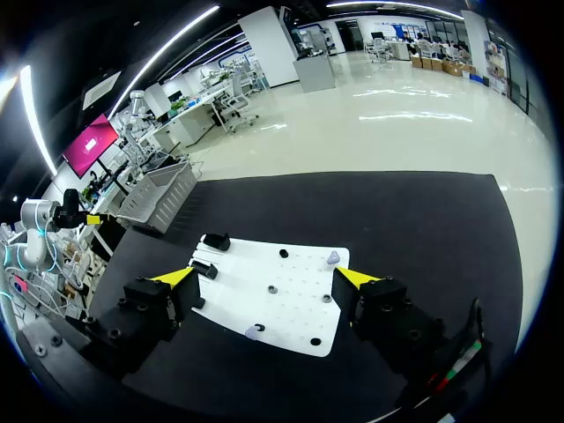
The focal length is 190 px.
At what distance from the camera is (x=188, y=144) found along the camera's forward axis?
11.796 ft

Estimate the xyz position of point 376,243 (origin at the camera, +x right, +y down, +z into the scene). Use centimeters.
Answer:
(15.7, 5.7, 24.3)

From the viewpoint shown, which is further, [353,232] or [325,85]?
[325,85]

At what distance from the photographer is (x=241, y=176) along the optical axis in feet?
6.577

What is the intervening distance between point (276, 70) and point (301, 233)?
516.8 cm

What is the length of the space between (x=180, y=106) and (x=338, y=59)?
4.994m

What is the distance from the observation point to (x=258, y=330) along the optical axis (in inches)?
8.43

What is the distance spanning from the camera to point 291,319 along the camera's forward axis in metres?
0.215

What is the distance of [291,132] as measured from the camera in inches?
89.42

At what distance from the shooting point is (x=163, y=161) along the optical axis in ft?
6.015

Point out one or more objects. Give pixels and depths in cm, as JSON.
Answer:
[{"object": "white board", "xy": [290, 264], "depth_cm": 27.2}]

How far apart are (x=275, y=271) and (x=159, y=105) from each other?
658.3cm

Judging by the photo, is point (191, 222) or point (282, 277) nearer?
point (282, 277)

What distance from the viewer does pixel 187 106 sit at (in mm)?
3472

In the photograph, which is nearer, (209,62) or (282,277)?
(282,277)

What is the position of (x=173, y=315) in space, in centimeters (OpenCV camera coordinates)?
(-4.7, 5.3, 6.9)

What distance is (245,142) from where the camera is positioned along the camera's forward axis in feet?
8.455

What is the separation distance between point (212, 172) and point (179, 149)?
2213 millimetres
